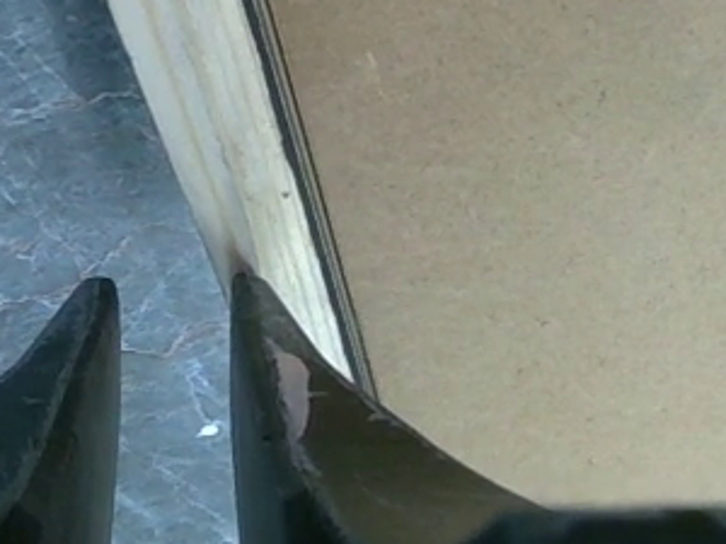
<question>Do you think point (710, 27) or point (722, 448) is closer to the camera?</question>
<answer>point (710, 27)</answer>
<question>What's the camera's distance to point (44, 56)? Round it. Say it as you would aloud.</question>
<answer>fourteen centimetres</answer>
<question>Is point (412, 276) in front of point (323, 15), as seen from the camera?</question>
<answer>no</answer>
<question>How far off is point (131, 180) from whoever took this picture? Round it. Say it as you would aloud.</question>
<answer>sixteen centimetres</answer>
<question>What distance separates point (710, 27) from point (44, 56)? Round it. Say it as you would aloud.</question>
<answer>nine centimetres</answer>
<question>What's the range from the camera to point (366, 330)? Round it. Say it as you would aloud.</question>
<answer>nineteen centimetres</answer>
